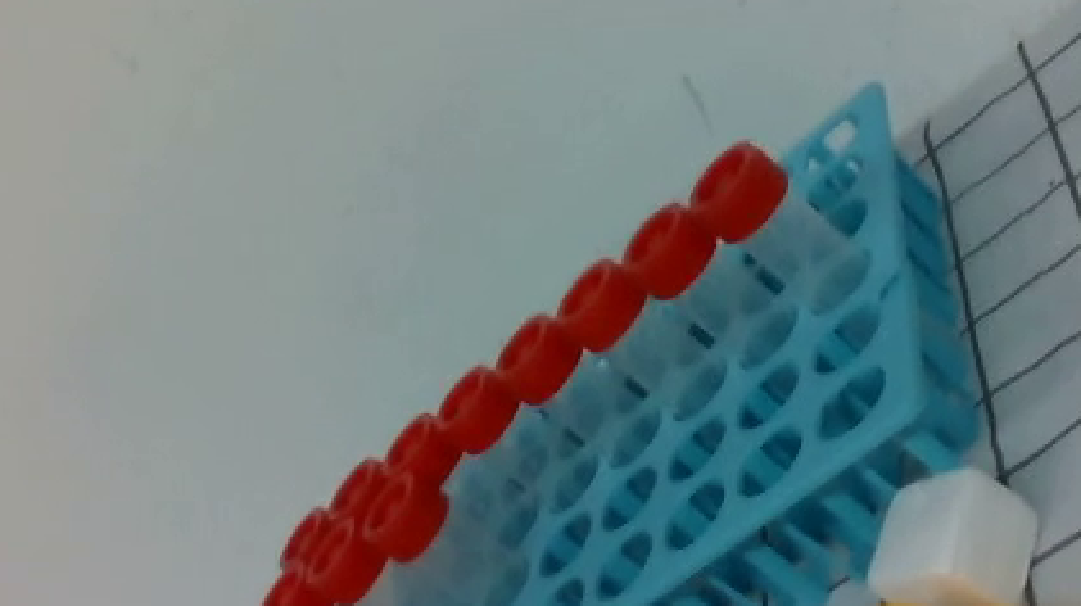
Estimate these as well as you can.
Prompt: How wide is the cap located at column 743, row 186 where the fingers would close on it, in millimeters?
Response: 27 millimeters wide.

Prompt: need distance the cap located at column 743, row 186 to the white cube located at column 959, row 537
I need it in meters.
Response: About 0.123 meters.

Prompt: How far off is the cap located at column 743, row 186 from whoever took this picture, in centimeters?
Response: 46.0 centimeters or so.

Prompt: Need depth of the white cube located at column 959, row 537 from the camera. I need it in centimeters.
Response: I'd estimate 40.0 centimeters.

